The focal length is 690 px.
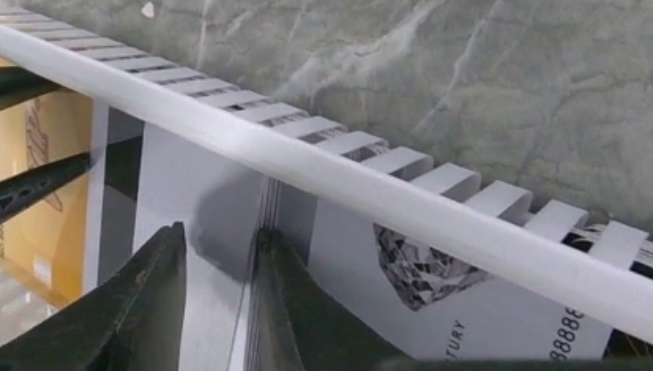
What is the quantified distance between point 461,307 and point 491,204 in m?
0.022

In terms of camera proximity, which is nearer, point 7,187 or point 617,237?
point 617,237

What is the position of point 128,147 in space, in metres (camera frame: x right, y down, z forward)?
(-0.049, -0.009, 0.164)

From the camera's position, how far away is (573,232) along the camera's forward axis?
0.114m

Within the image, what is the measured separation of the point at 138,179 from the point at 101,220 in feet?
0.068

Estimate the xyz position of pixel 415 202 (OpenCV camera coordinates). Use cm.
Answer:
(1.2, 0.2, 10.0)

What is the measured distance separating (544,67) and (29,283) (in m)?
0.165

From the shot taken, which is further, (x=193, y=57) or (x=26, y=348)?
(x=193, y=57)

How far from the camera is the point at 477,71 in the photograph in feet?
0.421

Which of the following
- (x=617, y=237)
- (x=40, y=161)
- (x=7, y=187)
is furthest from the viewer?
(x=40, y=161)

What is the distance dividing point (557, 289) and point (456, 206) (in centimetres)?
1.7

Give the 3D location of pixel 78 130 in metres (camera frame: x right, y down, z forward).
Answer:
(-0.065, -0.014, 0.172)

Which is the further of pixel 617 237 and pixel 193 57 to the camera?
pixel 193 57

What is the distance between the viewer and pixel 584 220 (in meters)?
0.124

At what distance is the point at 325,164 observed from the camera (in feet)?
0.346

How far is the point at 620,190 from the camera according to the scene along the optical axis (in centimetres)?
12.2

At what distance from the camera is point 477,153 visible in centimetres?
13.4

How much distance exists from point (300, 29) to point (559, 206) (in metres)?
0.063

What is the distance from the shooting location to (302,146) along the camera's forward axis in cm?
10.7

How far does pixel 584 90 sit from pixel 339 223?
4.9 cm

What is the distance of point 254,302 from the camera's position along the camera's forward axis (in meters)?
0.150

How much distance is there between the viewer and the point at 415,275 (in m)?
0.128

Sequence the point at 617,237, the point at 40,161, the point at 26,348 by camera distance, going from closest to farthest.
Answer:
the point at 26,348 → the point at 617,237 → the point at 40,161
